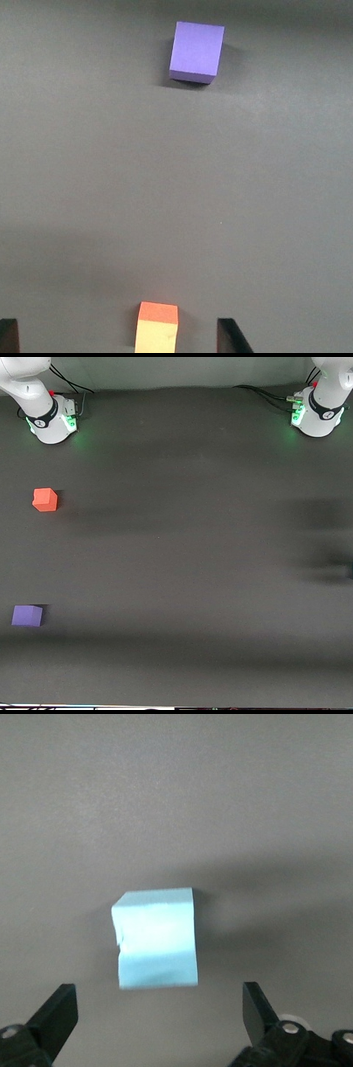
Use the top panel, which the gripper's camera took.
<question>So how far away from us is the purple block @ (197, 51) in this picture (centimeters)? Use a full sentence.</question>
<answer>The camera sees the purple block @ (197, 51) at a depth of 43.0 centimeters.</answer>
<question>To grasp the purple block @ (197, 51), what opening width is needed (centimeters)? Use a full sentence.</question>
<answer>A grasp on the purple block @ (197, 51) requires a jaw opening of about 6.0 centimeters.</answer>
